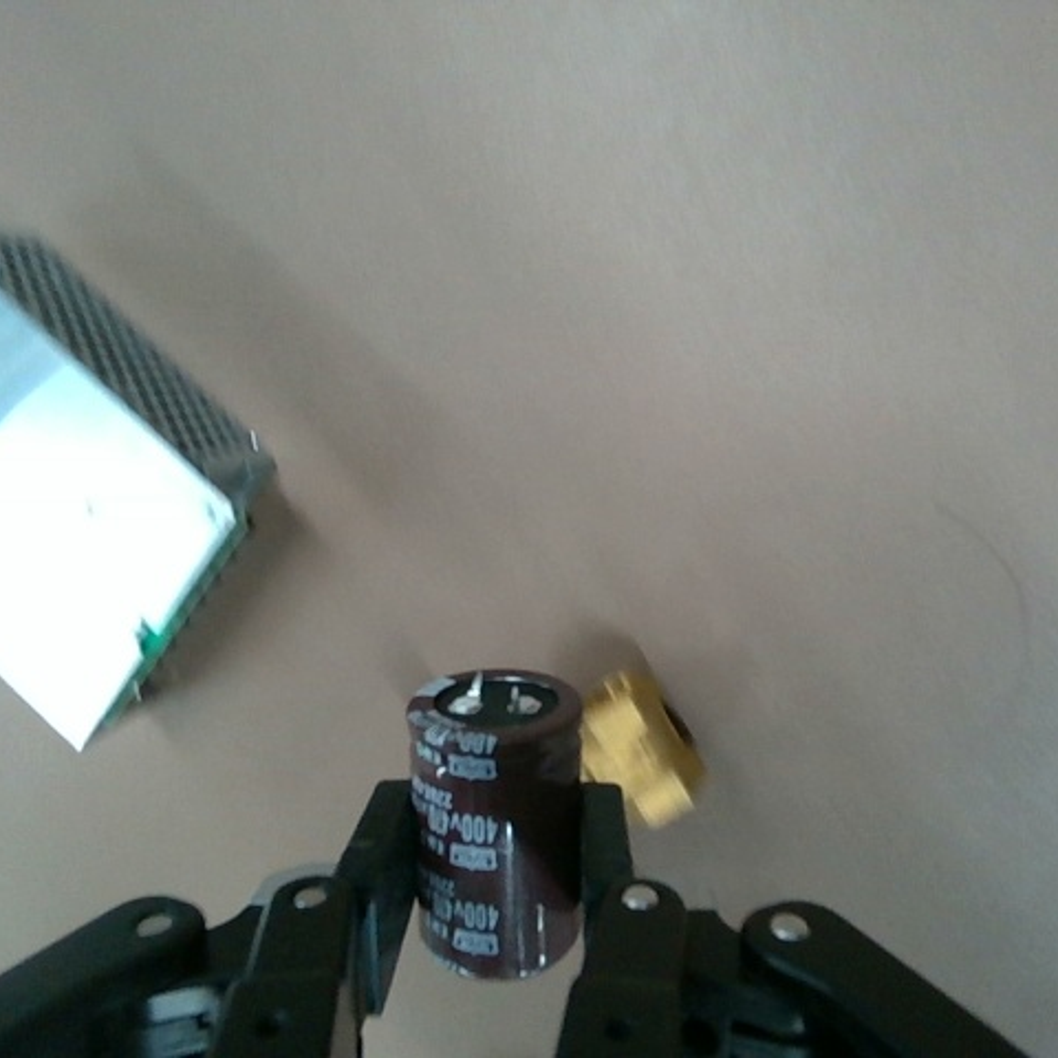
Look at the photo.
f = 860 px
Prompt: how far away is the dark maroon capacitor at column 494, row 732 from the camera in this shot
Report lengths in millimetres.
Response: 134 millimetres

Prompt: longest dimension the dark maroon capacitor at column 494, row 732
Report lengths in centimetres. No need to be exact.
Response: 5 centimetres

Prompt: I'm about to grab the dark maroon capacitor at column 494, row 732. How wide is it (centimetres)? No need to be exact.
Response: 3 centimetres

